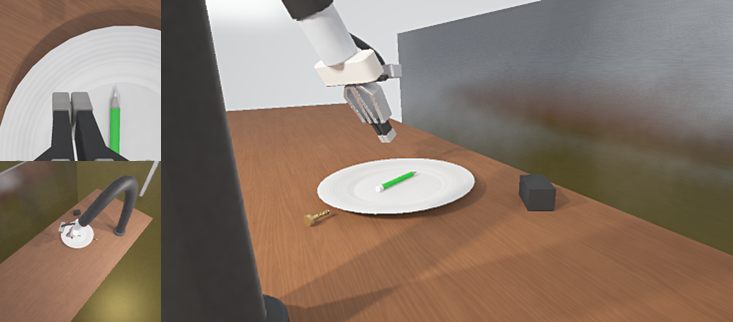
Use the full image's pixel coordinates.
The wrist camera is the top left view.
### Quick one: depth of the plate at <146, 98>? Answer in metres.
Roughly 0.184 m from the viewpoint.

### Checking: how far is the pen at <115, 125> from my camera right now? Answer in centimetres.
Looks like 16.6 cm.

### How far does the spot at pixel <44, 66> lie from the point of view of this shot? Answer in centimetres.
Estimated at 14.9 cm.

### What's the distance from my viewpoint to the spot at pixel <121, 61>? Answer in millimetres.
Depth: 171 mm.

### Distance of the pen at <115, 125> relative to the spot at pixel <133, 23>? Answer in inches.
Around 4.2 in.

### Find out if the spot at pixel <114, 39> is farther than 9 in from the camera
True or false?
False

